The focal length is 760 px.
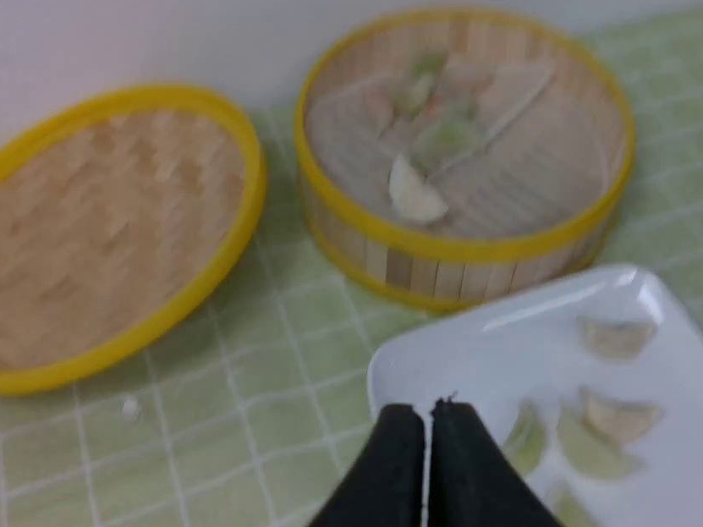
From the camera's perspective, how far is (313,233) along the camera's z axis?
1.924ft

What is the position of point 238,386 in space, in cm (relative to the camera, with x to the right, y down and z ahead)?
(-7.4, 8.1, 51.2)

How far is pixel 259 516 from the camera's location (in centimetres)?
45.6

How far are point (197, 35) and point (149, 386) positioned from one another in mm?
282

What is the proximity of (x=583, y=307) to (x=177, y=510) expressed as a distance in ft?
0.994

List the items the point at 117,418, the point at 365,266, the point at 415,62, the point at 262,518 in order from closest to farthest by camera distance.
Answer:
the point at 262,518 < the point at 117,418 < the point at 365,266 < the point at 415,62

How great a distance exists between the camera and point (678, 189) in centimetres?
62.7

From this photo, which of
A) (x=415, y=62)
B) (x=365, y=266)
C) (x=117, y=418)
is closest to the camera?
(x=117, y=418)

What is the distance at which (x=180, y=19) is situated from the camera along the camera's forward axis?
605mm

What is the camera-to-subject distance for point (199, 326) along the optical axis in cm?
54.4

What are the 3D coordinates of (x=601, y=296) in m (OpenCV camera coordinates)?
(0.182, 0.024, 0.542)

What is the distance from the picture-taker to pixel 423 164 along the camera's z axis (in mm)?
588

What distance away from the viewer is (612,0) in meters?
0.737

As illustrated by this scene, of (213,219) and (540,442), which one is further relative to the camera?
(213,219)

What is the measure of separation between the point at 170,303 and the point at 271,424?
0.341ft

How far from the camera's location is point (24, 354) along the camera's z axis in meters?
0.497

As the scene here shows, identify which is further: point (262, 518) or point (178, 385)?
point (178, 385)

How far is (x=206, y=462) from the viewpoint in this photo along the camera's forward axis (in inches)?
18.83

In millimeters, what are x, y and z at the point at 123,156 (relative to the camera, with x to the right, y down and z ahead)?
(-174, -82, 603)

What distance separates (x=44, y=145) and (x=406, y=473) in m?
0.590

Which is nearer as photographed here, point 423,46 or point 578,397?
point 578,397

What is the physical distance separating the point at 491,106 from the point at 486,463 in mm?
581

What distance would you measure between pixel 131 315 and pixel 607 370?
31.6 centimetres
